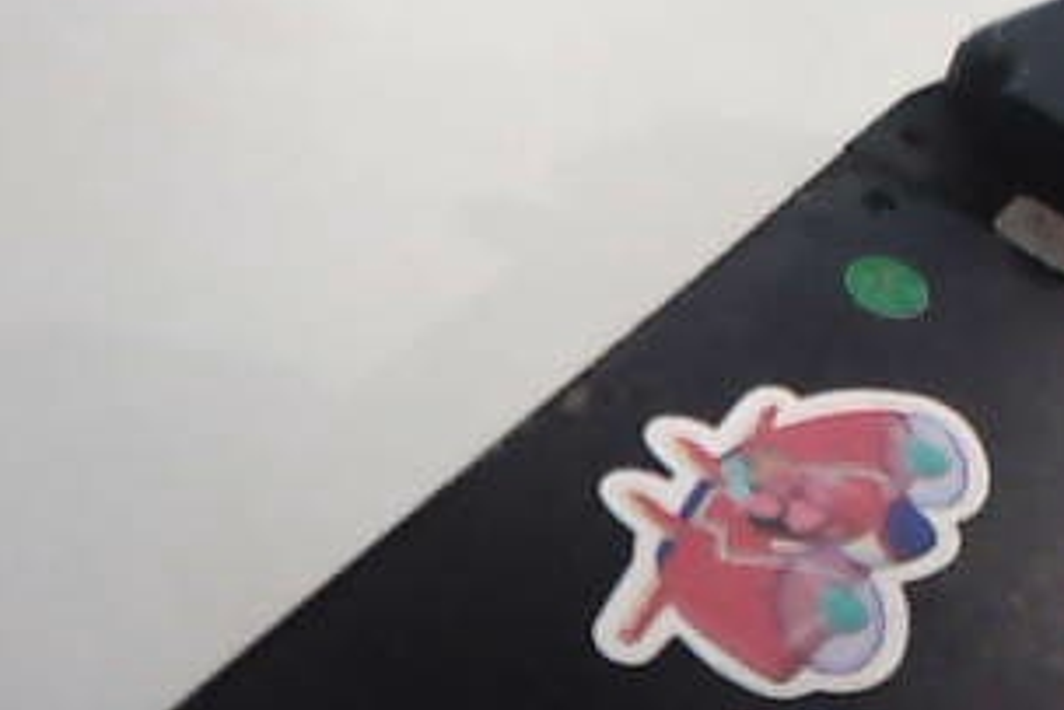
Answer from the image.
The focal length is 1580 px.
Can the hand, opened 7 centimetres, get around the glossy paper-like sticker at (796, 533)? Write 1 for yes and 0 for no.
1
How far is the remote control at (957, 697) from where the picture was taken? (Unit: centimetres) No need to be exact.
15 centimetres
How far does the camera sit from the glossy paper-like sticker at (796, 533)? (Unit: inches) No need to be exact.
6 inches
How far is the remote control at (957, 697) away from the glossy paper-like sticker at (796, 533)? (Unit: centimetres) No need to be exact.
2 centimetres
